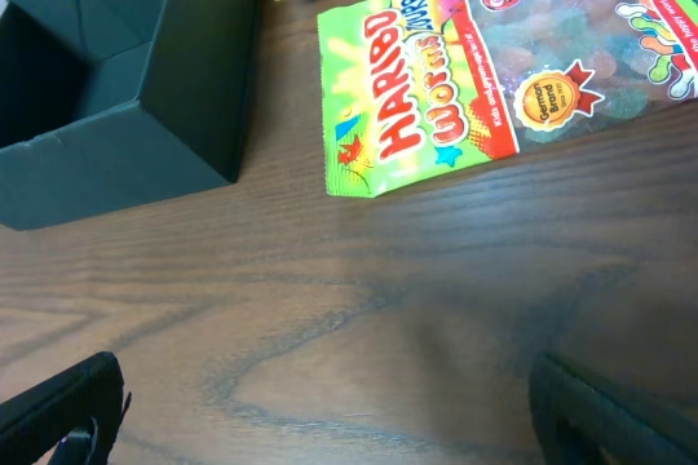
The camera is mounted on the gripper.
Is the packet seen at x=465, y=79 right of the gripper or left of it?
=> The answer is right.
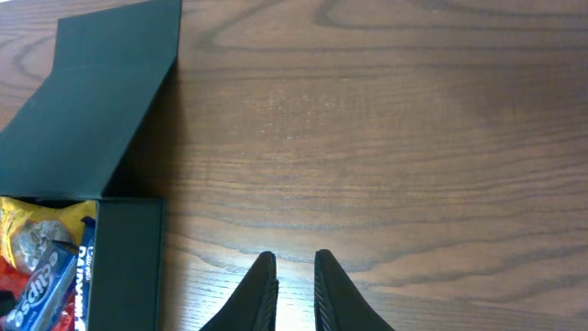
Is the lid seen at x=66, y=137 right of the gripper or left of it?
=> The answer is left.
